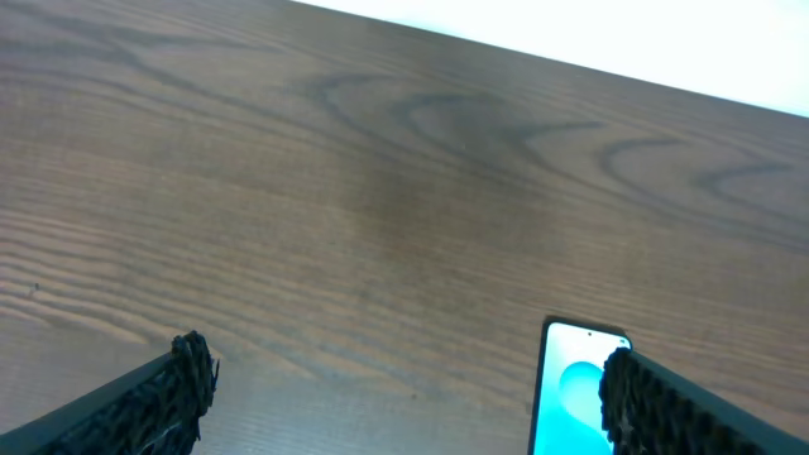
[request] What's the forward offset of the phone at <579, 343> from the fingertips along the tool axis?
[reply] 19.3cm
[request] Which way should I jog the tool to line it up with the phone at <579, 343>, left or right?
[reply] right
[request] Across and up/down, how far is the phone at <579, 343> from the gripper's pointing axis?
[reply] 14.3cm to the right, 16.4cm down
